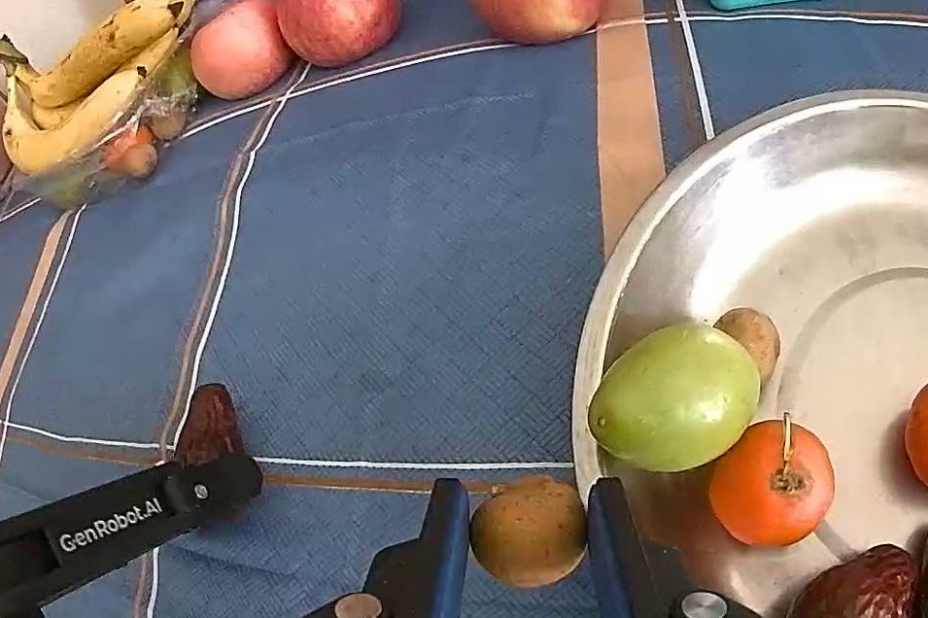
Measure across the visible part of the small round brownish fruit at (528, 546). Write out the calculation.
Actual span ≈ 2.4 cm
Edge pixels: (528, 475), (528, 588)
Apparent span = 588 - 475 = 113 px
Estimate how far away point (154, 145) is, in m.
0.35
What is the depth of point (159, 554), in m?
0.22
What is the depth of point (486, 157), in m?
0.25
